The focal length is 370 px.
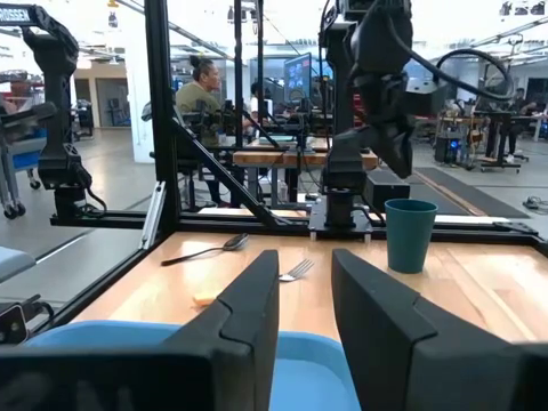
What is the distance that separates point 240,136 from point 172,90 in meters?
1.252

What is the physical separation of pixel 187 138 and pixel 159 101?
0.091 metres

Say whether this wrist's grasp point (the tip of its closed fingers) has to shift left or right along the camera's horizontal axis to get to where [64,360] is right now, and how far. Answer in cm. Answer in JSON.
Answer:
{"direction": "left", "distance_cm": 3.0}

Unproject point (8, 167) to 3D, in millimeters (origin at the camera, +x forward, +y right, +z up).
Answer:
(3185, -2293, 331)

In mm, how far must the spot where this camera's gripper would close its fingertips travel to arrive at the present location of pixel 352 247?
602

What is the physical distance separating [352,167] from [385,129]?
0.216m

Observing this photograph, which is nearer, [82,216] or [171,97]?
[171,97]

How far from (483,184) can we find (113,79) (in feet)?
15.452

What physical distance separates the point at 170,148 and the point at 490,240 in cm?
65.0

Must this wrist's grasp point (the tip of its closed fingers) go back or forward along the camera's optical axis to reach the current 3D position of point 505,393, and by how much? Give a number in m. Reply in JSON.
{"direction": "back", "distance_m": 0.069}

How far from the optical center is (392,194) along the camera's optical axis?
218.0cm

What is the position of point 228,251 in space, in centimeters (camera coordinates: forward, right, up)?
(68.7, -8.3, -8.5)

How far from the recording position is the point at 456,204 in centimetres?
319.1

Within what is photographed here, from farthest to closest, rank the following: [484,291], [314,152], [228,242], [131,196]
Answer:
1. [131,196]
2. [314,152]
3. [228,242]
4. [484,291]

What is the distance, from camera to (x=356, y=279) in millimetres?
83

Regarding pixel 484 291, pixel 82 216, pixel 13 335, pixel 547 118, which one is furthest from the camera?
pixel 547 118

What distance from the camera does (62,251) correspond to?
8.603 ft

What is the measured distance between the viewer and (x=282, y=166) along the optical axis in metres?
1.866

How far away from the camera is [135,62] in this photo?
4.551 m

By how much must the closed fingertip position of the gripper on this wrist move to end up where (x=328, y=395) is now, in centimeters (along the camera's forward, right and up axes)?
(23.1, 3.9, -15.7)

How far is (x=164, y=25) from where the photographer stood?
0.703m

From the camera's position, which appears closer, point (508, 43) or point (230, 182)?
point (230, 182)

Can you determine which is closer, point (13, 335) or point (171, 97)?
point (13, 335)

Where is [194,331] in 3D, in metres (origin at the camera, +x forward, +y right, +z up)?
(0.060, -0.013, -0.020)

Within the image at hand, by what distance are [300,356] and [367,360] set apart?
334 mm

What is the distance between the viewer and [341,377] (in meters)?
0.357

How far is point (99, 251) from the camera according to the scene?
103.22 inches
